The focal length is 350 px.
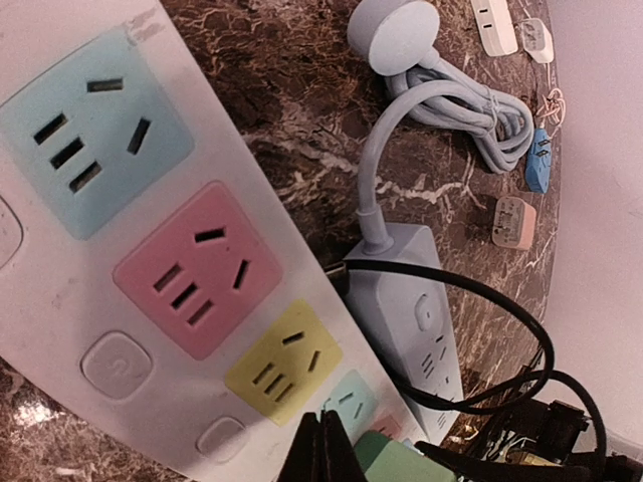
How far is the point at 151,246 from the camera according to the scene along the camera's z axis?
69 millimetres

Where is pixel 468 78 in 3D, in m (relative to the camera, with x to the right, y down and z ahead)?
(0.089, -0.093, 0.168)

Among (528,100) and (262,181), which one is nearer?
(262,181)

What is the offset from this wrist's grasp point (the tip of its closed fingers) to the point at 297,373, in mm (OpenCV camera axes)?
(-7, -13, 11)

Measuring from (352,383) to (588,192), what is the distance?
0.609 meters

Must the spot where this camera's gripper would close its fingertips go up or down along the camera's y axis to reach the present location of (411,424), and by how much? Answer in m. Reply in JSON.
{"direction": "down", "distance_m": 0.045}

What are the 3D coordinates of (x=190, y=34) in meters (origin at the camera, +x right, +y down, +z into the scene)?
(-0.039, -0.067, 0.092)

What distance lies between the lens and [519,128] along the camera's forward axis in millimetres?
238

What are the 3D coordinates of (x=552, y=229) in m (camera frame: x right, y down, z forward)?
(0.372, -0.020, 0.447)

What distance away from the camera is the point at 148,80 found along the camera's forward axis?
62mm

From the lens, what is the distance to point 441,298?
6.38 inches

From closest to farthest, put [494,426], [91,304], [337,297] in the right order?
1. [91,304]
2. [337,297]
3. [494,426]

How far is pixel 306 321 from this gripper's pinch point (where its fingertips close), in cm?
3.2

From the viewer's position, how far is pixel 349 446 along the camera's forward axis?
72mm

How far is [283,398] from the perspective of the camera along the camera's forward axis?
4.00 inches

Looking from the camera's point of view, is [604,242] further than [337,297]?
Yes

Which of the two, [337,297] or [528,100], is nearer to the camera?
[337,297]

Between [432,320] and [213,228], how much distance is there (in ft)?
0.395

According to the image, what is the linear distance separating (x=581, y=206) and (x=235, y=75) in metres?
0.639

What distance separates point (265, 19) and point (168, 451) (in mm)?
145

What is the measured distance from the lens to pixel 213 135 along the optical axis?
0.074 meters

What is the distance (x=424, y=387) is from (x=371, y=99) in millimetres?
148

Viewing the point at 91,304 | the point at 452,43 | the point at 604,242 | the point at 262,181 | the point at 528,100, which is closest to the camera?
the point at 91,304

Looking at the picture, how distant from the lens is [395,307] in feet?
0.444

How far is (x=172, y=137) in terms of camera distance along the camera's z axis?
0.224 feet

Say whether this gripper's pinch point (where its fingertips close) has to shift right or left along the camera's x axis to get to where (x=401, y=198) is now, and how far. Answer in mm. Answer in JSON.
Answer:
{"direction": "right", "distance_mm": 43}
